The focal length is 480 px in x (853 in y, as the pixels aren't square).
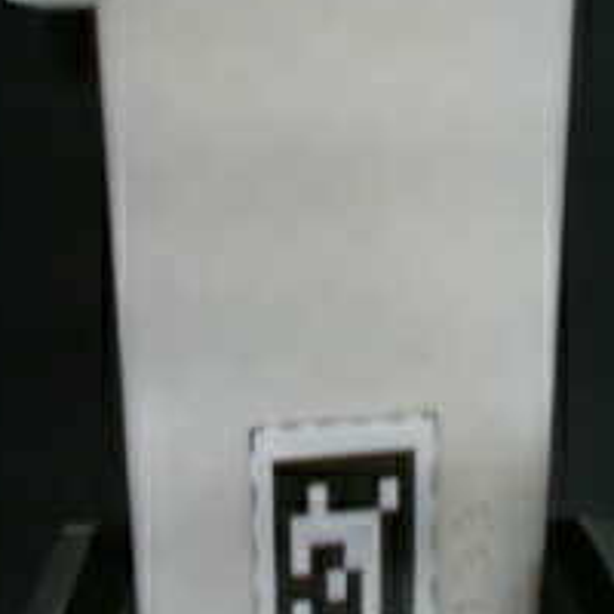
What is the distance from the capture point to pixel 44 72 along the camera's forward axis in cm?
21.8

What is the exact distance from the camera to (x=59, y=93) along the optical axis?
22.0cm

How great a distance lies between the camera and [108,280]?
0.23 meters

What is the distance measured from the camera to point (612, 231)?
238mm

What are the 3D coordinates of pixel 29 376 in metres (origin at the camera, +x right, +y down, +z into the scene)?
(-0.137, 0.019, 0.239)

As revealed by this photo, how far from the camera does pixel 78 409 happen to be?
243 millimetres

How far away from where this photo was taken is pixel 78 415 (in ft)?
0.80

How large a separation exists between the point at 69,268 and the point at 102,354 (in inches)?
1.10

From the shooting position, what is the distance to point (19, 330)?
9.27 inches

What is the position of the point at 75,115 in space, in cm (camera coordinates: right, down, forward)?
(-10.6, -4.9, 22.2)

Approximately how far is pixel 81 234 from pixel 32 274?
1.05 inches

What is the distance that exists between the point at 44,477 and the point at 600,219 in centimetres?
28.5

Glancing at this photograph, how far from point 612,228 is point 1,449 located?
30.9cm

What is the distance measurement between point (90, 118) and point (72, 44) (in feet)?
0.06

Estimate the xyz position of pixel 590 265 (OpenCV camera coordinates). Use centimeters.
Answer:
(13.9, -1.1, 24.0)

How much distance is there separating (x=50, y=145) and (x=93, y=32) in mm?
36

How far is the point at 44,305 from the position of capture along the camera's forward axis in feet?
0.77

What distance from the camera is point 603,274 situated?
0.24m
